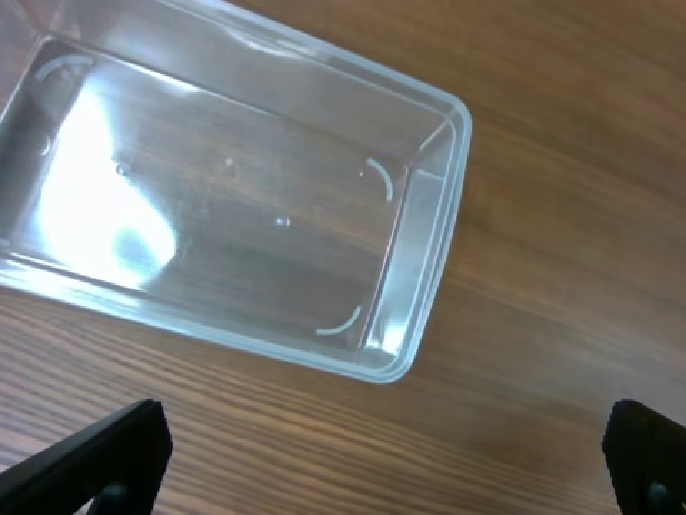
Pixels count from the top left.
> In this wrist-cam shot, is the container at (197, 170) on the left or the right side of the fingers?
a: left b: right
a
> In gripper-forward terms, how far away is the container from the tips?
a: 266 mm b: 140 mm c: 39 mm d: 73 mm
a
